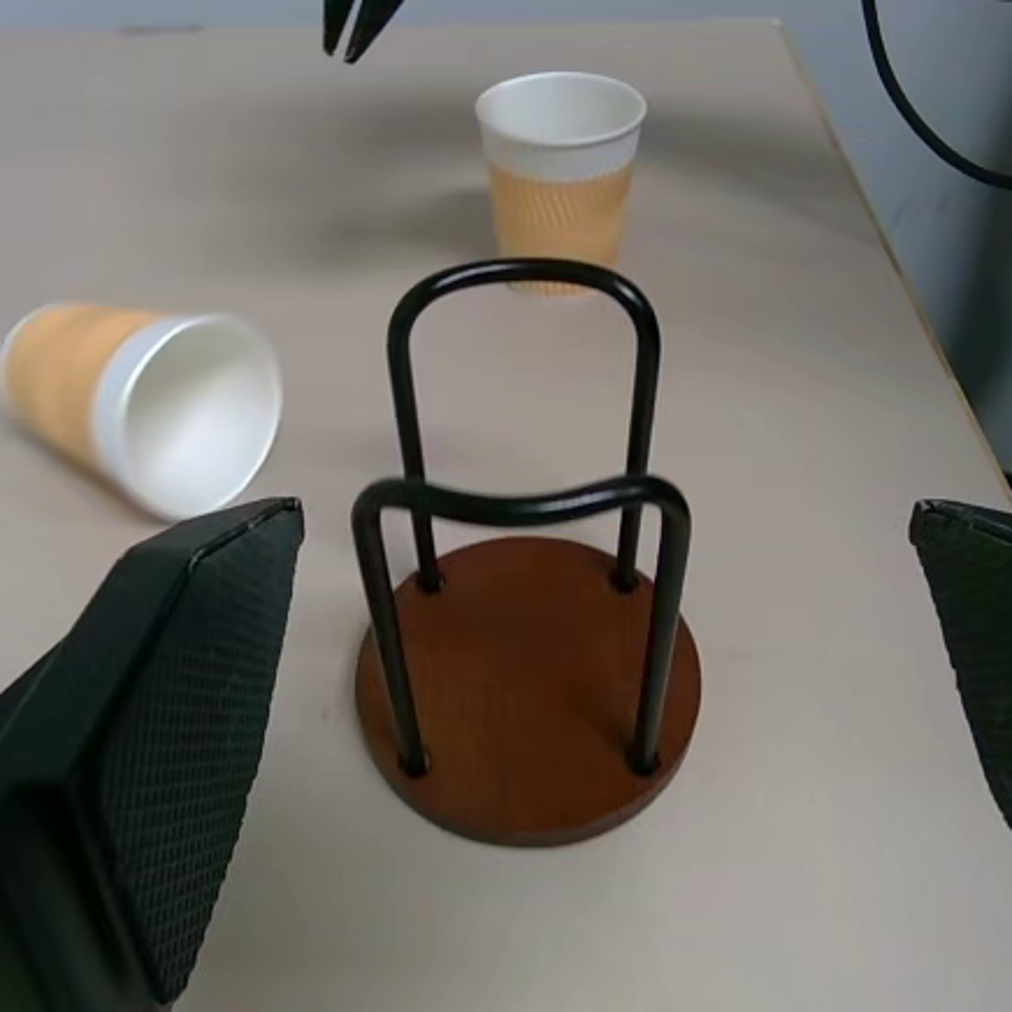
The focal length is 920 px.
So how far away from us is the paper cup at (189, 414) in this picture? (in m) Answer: 0.334 m
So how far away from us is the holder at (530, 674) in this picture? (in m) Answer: 0.263 m
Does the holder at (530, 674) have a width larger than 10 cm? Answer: Nope
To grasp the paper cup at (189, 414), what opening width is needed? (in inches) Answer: 2.5 in
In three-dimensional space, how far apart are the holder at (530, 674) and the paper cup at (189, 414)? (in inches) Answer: 6.4 in
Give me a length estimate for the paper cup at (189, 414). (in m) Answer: 0.105 m
